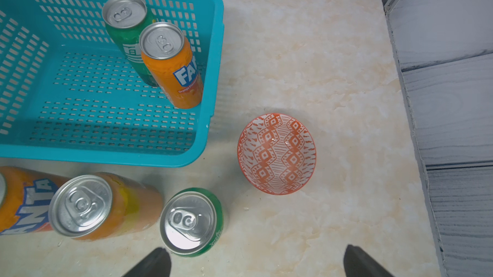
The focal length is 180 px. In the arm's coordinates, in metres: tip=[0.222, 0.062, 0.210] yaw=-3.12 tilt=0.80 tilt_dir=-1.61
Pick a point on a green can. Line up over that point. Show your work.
Green can: at (193, 216)
Where the gripper would land: (250, 225)
Error right in the image: about -0.060 m
Error up in the image: about 0.013 m
Image right, in the arm's axes = (cos(yaw), sin(yaw)) = (cos(-3.12), sin(-3.12)) = (-1.000, -0.022)
Image up, in the arm's axes = (-sin(yaw), cos(yaw)) = (0.022, -1.000)
Move = error right * image right + error up * image up = -0.060 * (-1.000, -0.022) + 0.013 * (0.022, -1.000) = (0.060, -0.012) m
Goal = tip + move = (0.222, 0.062) + (0.060, -0.012) = (0.282, 0.050) m
Distance to move = sqrt(0.060^2 + (-0.012)^2) = 0.061 m
Lined up to begin with (within 0.02 m)? 0.061 >= 0.02, so no
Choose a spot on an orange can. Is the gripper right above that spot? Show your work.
Orange can: at (167, 55)
Where the gripper would land: (250, 225)
Error right in the image: about -0.109 m
Error up in the image: about 0.185 m
Image right, in the arm's axes = (cos(yaw), sin(yaw)) = (cos(-3.12), sin(-3.12)) = (-1.000, -0.022)
Image up, in the arm's axes = (-sin(yaw), cos(yaw)) = (0.022, -1.000)
Move = error right * image right + error up * image up = -0.109 * (-1.000, -0.022) + 0.185 * (0.022, -1.000) = (0.113, -0.183) m
Goal = tip + move = (0.222, 0.062) + (0.113, -0.183) = (0.335, -0.121) m
Distance to move = sqrt(0.113^2 + (-0.183)^2) = 0.215 m
Lined up (within 0.02 m)? 0.215 >= 0.02, so no
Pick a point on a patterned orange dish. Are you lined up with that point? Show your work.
Patterned orange dish: at (277, 151)
Where the gripper would land: (250, 225)
Error right in the image: about 0.042 m
Error up in the image: about 0.108 m
Image right, in the arm's axes = (cos(yaw), sin(yaw)) = (cos(-3.12), sin(-3.12)) = (-1.000, -0.022)
Image up, in the arm's axes = (-sin(yaw), cos(yaw)) = (0.022, -1.000)
Move = error right * image right + error up * image up = 0.042 * (-1.000, -0.022) + 0.108 * (0.022, -1.000) = (-0.040, -0.109) m
Goal = tip + move = (0.222, 0.062) + (-0.040, -0.109) = (0.182, -0.047) m
Distance to move = sqrt((-0.040)^2 + (-0.109)^2) = 0.116 m
Lined up (within 0.02 m)? 0.116 >= 0.02, so no
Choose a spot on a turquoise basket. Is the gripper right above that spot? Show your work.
Turquoise basket: at (80, 110)
Where the gripper would land: (250, 225)
Error right in the image: about -0.295 m
Error up in the image: about 0.167 m
Image right, in the arm's axes = (cos(yaw), sin(yaw)) = (cos(-3.12), sin(-3.12)) = (-1.000, -0.022)
Image up, in the arm's axes = (-sin(yaw), cos(yaw)) = (0.022, -1.000)
Move = error right * image right + error up * image up = -0.295 * (-1.000, -0.022) + 0.167 * (0.022, -1.000) = (0.299, -0.161) m
Goal = tip + move = (0.222, 0.062) + (0.299, -0.161) = (0.521, -0.099) m
Distance to move = sqrt(0.299^2 + (-0.161)^2) = 0.340 m
Lined up (within 0.02 m)? 0.340 >= 0.02, so no
